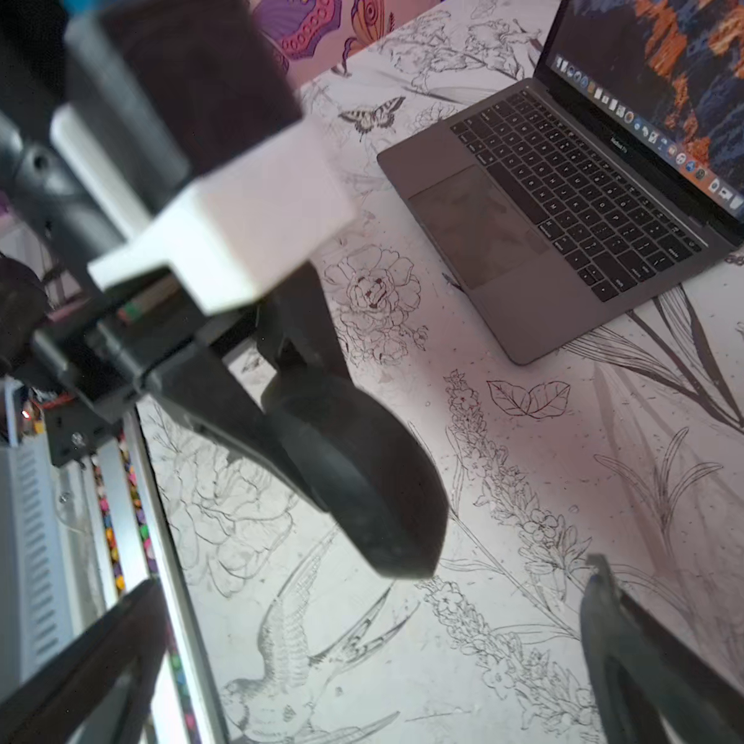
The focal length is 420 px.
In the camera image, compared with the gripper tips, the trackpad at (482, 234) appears higher.
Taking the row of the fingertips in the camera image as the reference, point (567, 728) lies below it.
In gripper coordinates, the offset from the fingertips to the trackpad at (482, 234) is 10.9cm to the right, 1.0cm up and 37.0cm forward.
